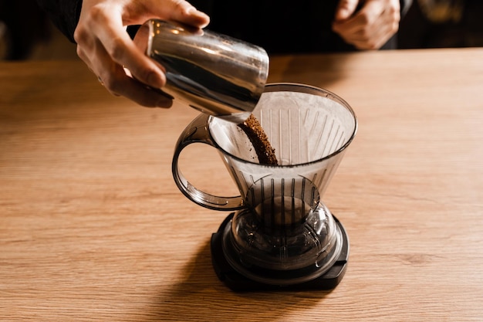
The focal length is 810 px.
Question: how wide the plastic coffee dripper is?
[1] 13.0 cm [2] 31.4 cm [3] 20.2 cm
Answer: [1] 13.0 cm

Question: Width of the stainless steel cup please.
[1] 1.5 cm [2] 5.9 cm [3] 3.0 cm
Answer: [2] 5.9 cm

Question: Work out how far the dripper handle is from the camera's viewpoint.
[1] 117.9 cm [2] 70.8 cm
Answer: [2] 70.8 cm

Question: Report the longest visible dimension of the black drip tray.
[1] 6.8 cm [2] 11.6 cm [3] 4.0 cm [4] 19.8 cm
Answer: [2] 11.6 cm

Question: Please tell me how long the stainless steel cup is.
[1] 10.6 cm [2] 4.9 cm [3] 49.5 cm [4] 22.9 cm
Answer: [1] 10.6 cm

